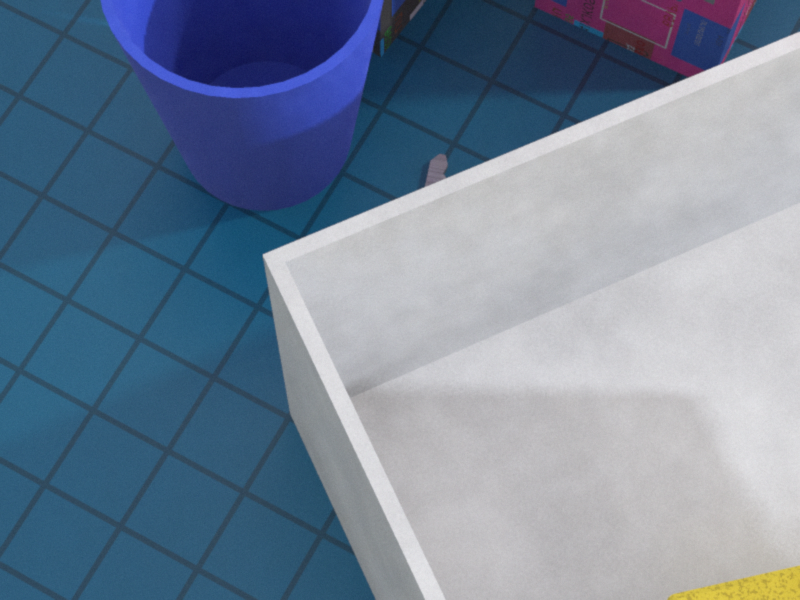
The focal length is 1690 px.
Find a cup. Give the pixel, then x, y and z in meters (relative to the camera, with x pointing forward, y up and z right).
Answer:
(253, 125), at (0.471, 0.049, -0.041)

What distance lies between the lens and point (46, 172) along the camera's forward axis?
0.549 meters

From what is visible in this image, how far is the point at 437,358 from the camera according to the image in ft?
1.706

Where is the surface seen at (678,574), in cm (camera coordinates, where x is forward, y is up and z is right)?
(49.6, -8.0, 8.2)

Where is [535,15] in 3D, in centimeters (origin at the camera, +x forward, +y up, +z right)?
(57.2, 9.6, 4.6)

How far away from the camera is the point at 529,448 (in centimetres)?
51.1

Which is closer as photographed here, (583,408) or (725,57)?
(583,408)

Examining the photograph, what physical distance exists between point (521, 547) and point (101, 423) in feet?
0.436

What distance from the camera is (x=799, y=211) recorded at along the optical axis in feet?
1.776

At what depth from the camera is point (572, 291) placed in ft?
1.708

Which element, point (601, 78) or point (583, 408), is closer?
point (583, 408)

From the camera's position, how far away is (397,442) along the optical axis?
1.678 feet

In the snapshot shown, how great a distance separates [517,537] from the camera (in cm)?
50.0

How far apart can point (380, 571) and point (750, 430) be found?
133mm

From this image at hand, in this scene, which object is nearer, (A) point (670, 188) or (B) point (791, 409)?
(A) point (670, 188)

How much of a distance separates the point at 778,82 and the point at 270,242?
0.572 ft

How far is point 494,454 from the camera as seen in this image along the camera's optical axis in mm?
510

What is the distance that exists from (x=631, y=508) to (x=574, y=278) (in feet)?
0.232
